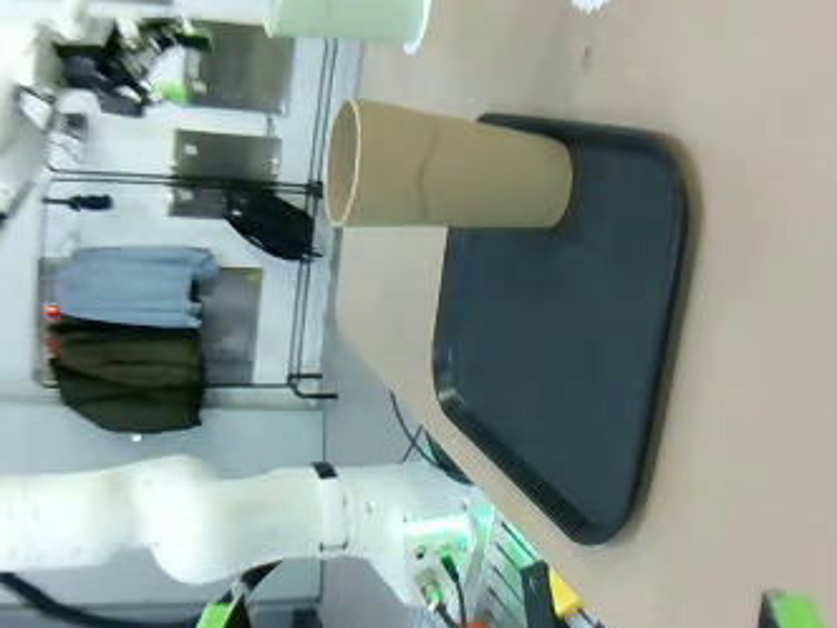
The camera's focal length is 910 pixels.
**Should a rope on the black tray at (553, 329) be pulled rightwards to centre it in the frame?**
No

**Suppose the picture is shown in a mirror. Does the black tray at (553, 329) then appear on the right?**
No

